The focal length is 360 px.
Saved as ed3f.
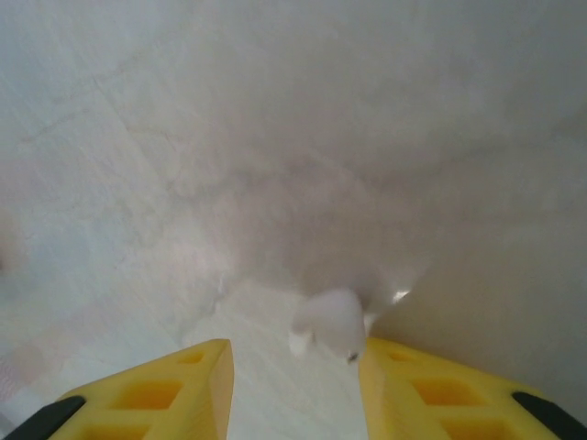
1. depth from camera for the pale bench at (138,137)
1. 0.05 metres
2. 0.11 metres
2
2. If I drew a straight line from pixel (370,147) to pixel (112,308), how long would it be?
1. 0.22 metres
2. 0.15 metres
2
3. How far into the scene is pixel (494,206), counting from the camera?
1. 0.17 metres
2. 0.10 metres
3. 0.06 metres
3
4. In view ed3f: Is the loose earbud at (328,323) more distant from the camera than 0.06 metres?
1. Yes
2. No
1
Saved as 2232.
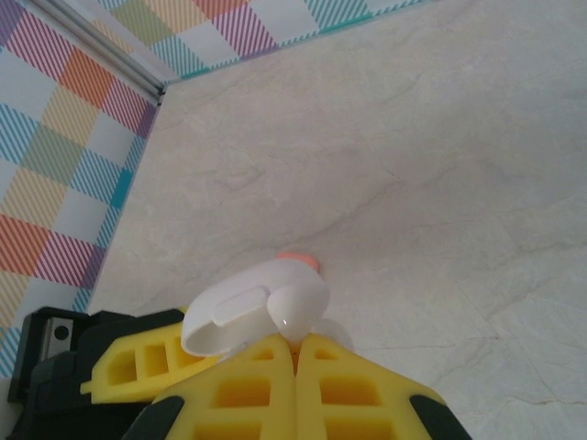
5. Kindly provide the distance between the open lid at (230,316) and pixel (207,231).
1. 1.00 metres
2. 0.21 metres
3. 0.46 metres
3
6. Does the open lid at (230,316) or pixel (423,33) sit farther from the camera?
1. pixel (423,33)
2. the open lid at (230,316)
1
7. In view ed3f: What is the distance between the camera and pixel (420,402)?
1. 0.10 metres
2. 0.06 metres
2
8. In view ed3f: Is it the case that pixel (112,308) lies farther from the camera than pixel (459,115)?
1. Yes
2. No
1
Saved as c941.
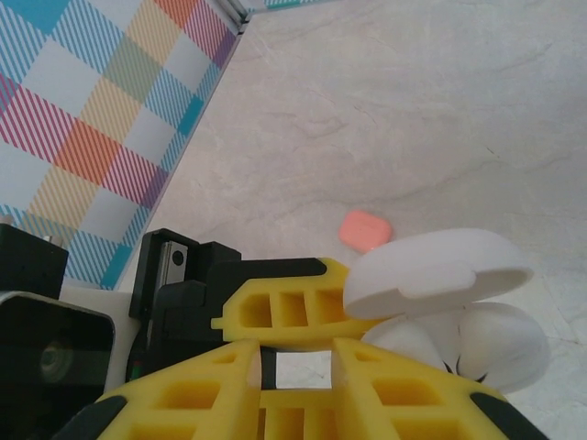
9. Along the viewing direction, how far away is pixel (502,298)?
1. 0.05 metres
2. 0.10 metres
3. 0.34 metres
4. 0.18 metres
3
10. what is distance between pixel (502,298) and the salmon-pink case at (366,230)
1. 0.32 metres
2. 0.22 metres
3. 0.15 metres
3
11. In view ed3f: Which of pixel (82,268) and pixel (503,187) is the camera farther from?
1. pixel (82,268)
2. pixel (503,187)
1
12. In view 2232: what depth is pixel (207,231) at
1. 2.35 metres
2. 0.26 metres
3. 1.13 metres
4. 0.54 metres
4
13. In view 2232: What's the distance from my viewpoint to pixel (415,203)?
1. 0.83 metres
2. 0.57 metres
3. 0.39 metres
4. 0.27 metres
3
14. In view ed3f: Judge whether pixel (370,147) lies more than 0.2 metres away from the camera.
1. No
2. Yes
1
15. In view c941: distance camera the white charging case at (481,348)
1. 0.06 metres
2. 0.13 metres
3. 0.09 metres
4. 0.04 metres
3
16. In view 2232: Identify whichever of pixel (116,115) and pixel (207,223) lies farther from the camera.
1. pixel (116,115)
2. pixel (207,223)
1
